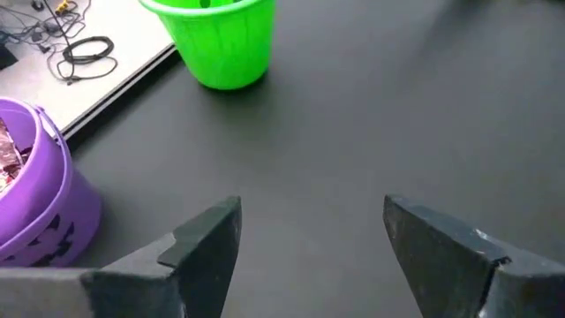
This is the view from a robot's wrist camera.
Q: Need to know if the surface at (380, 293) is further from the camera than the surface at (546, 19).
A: No
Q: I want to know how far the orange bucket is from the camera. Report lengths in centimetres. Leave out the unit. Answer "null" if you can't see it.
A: null
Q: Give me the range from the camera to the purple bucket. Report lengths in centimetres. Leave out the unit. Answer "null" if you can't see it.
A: 21.1
